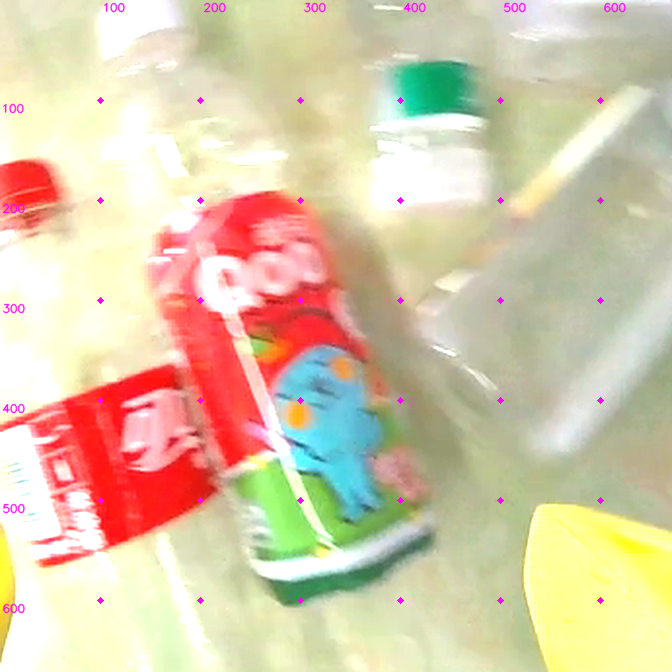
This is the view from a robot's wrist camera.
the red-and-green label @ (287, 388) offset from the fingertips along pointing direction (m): 0.120
